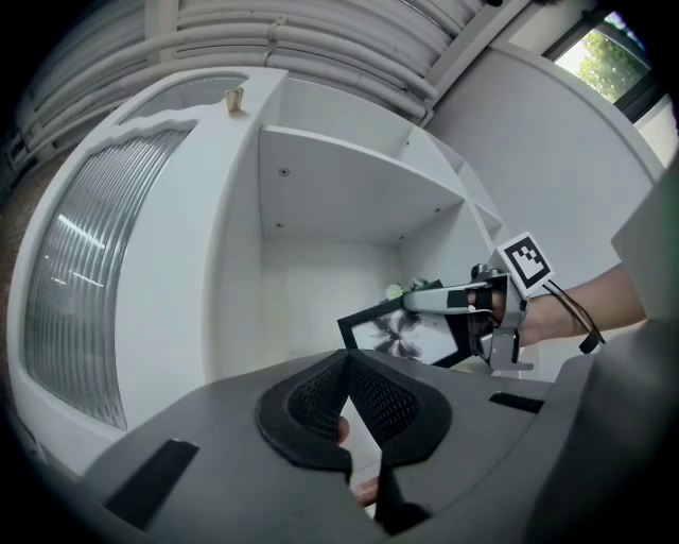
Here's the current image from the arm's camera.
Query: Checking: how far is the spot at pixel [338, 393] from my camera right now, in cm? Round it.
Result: 9
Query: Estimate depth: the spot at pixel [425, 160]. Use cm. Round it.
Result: 36
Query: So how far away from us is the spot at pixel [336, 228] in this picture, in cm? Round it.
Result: 34
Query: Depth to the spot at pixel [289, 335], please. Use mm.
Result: 290
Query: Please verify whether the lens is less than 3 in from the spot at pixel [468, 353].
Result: no
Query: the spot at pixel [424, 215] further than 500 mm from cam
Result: no
